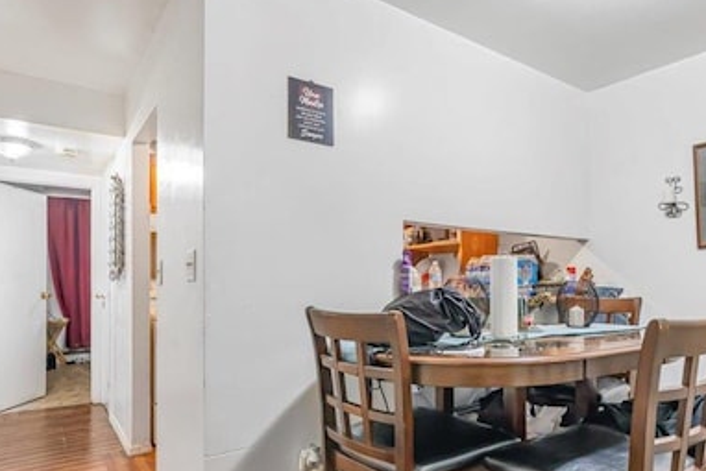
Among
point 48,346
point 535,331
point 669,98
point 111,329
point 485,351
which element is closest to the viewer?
point 485,351

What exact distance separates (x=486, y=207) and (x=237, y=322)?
1.43 metres

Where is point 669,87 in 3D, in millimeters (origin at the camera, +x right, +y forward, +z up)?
(1864, 2692, 866)

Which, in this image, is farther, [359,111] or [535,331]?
[359,111]

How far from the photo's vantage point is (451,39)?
2.57 metres

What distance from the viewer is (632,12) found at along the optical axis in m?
2.25

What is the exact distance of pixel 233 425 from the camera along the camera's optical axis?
1815mm

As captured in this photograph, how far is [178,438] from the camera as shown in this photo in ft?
6.91

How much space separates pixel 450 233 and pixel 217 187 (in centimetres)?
165

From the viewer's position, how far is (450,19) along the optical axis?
2.45m

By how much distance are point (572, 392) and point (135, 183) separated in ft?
9.16

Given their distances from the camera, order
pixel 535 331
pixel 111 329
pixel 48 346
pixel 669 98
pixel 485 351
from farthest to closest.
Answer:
pixel 48 346 > pixel 111 329 > pixel 669 98 > pixel 535 331 > pixel 485 351

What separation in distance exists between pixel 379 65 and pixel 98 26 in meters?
1.43

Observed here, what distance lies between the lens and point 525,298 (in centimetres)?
254

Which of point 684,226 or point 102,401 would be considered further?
point 102,401

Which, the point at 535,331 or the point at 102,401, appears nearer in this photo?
the point at 535,331

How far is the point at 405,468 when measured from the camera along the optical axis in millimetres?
1184

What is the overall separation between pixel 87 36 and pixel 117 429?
2.50m

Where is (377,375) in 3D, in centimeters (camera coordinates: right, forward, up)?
(7, 125, -37)

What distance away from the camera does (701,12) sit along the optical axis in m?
2.19

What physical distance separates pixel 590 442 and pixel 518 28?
203 cm

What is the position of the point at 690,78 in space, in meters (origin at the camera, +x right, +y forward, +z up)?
(1.92, 2.59, 0.89)

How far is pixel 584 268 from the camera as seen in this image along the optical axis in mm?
3048
